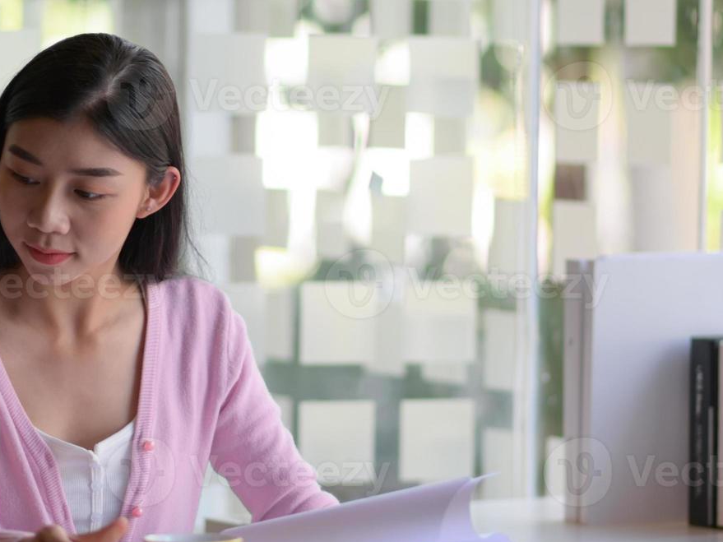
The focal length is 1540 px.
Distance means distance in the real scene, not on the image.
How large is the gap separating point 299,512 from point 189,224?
0.49 metres

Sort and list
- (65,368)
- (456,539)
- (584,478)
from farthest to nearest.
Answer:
(584,478), (65,368), (456,539)

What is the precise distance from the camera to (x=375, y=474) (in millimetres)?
3236

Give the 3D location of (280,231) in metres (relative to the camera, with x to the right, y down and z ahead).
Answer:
(-0.17, -0.08, 3.12)

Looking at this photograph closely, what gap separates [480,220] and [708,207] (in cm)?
47

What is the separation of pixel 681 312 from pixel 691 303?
2cm

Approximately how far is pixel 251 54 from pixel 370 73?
0.27 meters

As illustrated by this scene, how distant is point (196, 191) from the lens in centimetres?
300

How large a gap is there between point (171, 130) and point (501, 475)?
185 cm

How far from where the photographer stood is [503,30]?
3.35 meters

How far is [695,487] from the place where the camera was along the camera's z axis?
213 cm

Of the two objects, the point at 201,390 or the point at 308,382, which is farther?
the point at 308,382

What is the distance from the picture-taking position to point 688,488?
2164 millimetres

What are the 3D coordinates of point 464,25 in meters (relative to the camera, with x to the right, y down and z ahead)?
(0.22, -0.52, 3.31)

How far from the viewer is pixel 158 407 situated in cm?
172

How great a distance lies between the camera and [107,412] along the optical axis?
1690 mm

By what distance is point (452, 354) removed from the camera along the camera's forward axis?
10.9ft

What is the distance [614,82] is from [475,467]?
89cm

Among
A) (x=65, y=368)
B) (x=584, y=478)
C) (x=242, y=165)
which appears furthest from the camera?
(x=242, y=165)

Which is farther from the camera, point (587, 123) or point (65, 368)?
point (587, 123)

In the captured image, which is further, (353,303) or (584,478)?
(353,303)

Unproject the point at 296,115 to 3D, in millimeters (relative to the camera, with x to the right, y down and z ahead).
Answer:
(-132, -314, 3113)

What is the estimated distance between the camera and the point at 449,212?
3289 millimetres
